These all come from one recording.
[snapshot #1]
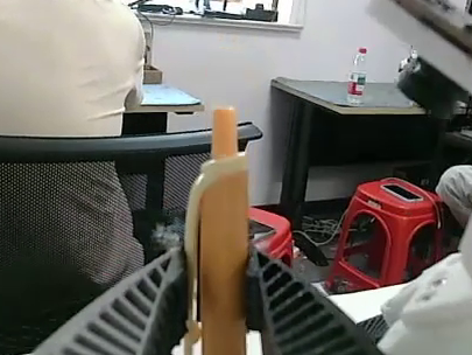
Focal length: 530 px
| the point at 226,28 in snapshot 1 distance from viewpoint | 2.39 m |
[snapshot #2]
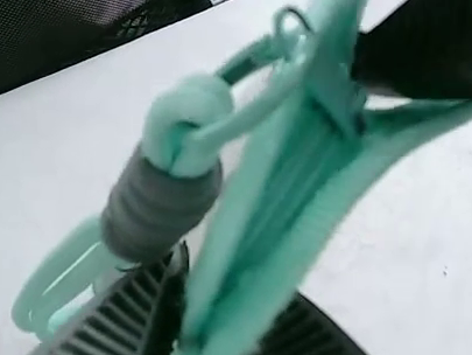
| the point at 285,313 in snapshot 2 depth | 0.12 m |
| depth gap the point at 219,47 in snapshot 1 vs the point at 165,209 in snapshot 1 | 1.69 m |
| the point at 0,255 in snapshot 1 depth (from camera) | 0.65 m |
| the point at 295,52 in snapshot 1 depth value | 2.54 m |
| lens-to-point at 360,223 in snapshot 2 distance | 0.33 m |
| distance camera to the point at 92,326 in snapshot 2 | 0.10 m |
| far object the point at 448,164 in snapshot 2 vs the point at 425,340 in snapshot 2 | The point at 448,164 in snapshot 2 |
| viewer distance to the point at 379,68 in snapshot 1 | 2.70 m |
